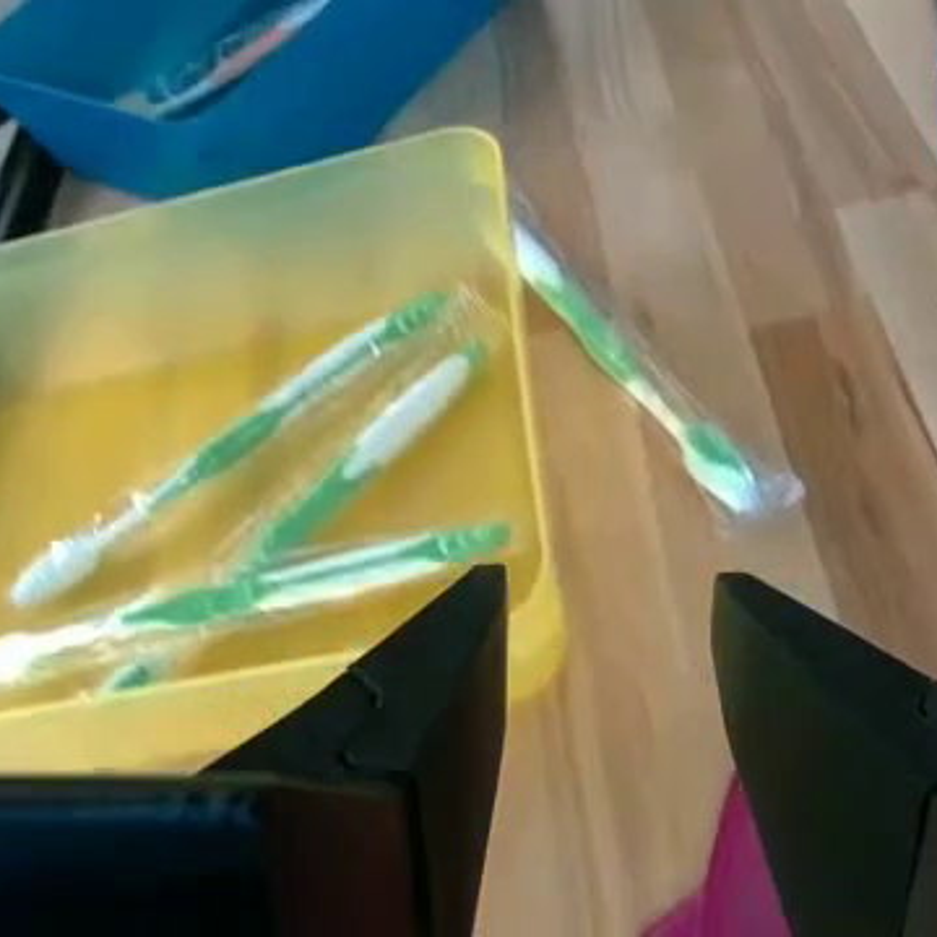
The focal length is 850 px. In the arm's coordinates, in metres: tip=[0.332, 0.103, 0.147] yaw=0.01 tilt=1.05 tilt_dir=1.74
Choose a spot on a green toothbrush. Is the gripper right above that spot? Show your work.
Green toothbrush: pixel (651, 404)
Where the gripper would land: (716, 862)
Gap right in the image ≈ -0.003 m
Gap up in the image ≈ 0.143 m
Image right, in the arm's axes = (cos(yaw), sin(yaw)) = (cos(0.01), sin(0.01)) = (1.000, 0.010)
Image up, in the arm's axes = (-sin(yaw), cos(yaw)) = (-0.010, 1.000)
Move = gap right * image right + gap up * image up = -0.003 * (1.000, 0.010) + 0.143 * (-0.010, 1.000) = (-0.004, 0.143) m
New position = tip + move = (0.332, 0.103) + (-0.004, 0.143) = (0.328, 0.246) m
Distance to move = sqrt((-0.004)^2 + 0.143^2) = 0.143 m
Lined up (within 0.02 m)? 0.143 >= 0.02, so no
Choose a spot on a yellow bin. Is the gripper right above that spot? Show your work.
Yellow bin: pixel (193, 225)
Where the gripper would land: (716, 862)
Gap right in the image ≈ -0.153 m
Gap up in the image ≈ 0.209 m
Image right, in the arm's axes = (cos(yaw), sin(yaw)) = (cos(0.01), sin(0.01)) = (1.000, 0.010)
Image up, in the arm's axes = (-sin(yaw), cos(yaw)) = (-0.010, 1.000)
Move = gap right * image right + gap up * image up = -0.153 * (1.000, 0.010) + 0.209 * (-0.010, 1.000) = (-0.155, 0.207) m
New position = tip + move = (0.332, 0.103) + (-0.155, 0.207) = (0.177, 0.310) m
Distance to move = sqrt((-0.155)^2 + 0.207^2) = 0.259 m
Lined up (within 0.02 m)? 0.259 >= 0.02, so no
